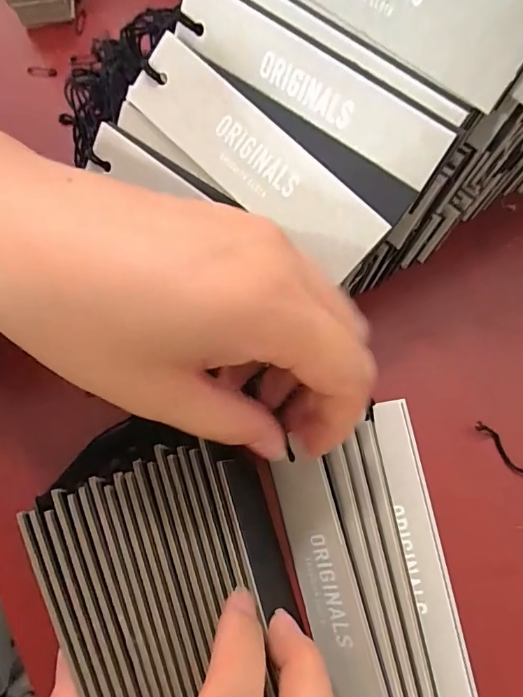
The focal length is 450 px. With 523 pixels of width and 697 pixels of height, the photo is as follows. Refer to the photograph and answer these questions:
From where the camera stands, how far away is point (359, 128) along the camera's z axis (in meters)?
0.178

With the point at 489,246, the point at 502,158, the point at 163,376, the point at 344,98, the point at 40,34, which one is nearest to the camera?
the point at 163,376

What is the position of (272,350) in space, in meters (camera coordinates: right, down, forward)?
(0.003, 0.002, 0.122)

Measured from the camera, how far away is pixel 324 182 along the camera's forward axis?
7.16 inches

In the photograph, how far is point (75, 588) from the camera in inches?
6.61

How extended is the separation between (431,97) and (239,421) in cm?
13.1

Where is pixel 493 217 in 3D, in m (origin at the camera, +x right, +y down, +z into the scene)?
(0.123, -0.067, 0.244)

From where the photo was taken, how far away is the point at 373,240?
0.574ft

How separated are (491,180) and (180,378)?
0.573 ft

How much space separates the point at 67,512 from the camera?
0.576ft

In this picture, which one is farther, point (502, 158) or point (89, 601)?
point (502, 158)

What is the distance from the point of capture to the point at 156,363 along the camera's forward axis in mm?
122

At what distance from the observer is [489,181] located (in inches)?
8.35

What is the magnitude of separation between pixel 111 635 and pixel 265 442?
9.4cm

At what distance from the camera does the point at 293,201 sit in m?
0.186

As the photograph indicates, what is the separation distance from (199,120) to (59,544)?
0.600 ft

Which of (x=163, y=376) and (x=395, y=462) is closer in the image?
(x=163, y=376)

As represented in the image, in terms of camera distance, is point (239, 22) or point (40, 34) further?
point (40, 34)

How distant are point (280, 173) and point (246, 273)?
8.6 cm

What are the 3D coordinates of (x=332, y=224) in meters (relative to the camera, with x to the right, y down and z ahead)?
(0.028, -0.047, 0.181)

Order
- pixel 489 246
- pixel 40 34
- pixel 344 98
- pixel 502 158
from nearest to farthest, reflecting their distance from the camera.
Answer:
pixel 344 98 < pixel 502 158 < pixel 489 246 < pixel 40 34

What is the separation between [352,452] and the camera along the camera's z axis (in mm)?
181

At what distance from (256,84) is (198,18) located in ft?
0.123
